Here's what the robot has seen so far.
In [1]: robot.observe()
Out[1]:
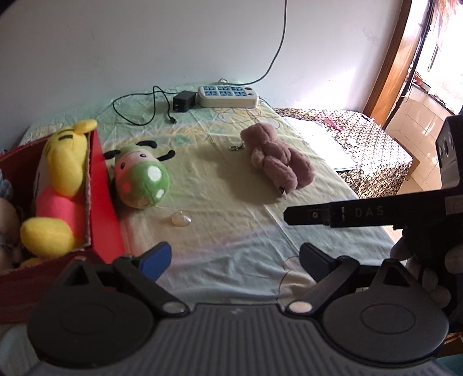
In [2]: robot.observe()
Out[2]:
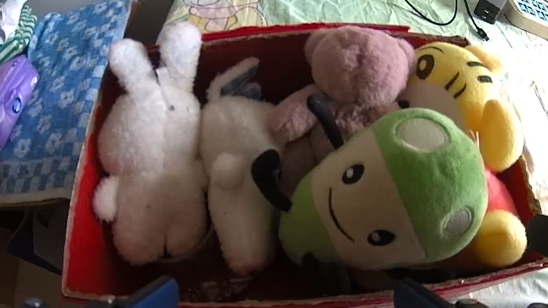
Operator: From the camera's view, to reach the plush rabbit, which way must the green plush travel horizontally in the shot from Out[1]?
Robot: Right.
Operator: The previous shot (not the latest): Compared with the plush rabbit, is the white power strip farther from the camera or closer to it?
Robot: Farther.
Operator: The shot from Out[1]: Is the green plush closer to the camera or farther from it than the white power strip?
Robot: Closer.
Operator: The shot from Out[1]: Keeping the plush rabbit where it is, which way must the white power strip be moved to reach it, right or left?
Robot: Right.
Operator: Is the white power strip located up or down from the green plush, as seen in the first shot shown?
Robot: Up.
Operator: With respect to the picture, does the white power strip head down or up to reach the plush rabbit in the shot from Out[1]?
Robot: Down.
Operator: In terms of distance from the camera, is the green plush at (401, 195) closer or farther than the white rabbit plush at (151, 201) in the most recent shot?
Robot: Closer.
